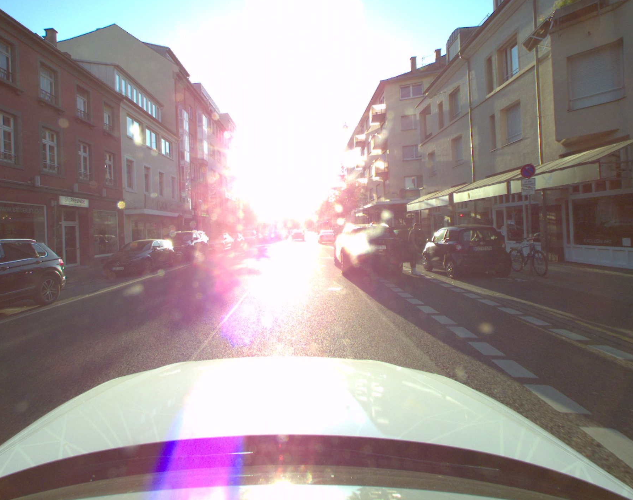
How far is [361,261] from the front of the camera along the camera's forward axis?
10891 millimetres

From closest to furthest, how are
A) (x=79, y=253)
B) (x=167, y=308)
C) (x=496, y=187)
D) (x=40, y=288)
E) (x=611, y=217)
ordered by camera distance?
(x=167, y=308) < (x=40, y=288) < (x=611, y=217) < (x=496, y=187) < (x=79, y=253)

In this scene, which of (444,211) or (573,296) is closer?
(573,296)

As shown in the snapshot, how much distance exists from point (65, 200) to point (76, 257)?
3.25 meters

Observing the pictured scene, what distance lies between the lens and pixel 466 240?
10.7m

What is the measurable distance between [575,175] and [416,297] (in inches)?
259

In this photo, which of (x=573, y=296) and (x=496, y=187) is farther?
(x=496, y=187)

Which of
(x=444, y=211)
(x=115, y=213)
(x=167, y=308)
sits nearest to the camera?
(x=167, y=308)

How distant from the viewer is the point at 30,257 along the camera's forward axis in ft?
24.1

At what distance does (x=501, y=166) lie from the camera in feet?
54.6

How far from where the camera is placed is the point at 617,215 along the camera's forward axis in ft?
45.6

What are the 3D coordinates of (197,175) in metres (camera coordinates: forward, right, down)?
(34.04, -12.51, -7.64)

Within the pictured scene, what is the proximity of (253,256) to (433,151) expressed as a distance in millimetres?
14776

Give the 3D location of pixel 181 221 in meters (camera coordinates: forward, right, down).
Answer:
(23.65, -9.88, -2.03)

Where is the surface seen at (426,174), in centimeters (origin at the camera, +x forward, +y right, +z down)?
(2617, 778, -554)

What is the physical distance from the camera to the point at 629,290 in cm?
840

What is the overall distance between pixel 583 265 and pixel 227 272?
11.9 meters

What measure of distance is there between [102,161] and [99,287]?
33.1ft

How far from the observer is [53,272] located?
26.8ft

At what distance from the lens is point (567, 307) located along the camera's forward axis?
706 centimetres

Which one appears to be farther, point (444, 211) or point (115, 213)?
point (444, 211)

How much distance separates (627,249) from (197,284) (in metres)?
12.6

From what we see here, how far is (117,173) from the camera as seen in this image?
18.6 metres
